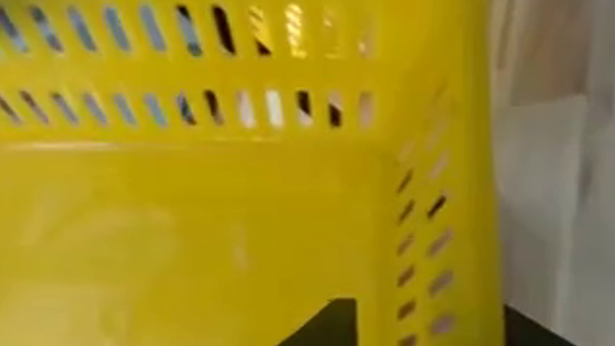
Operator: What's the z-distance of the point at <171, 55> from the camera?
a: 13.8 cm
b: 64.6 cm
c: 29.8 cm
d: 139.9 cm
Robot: a
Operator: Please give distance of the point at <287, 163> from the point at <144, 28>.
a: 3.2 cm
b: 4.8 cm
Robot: b
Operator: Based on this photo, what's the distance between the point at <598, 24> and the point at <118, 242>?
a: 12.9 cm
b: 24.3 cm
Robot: b
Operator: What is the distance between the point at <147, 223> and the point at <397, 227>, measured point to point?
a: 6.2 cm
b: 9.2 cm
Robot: a
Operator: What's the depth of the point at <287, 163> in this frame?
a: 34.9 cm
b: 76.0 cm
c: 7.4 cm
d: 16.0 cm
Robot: d
